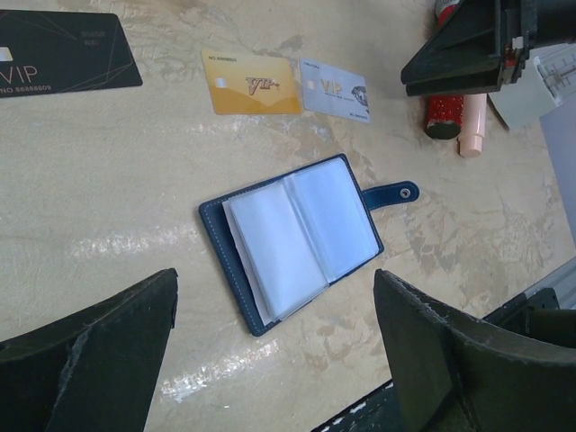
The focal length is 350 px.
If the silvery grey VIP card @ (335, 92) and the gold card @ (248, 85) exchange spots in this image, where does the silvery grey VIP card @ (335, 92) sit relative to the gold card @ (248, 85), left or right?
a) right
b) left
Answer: b)
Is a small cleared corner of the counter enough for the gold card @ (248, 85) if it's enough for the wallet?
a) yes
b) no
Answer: a)
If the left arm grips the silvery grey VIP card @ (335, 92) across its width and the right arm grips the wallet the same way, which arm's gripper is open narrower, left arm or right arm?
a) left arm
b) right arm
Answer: a)
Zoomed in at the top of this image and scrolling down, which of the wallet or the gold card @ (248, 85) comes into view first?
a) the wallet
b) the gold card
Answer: b)
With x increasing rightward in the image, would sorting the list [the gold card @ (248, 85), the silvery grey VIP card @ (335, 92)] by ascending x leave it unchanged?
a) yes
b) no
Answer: a)
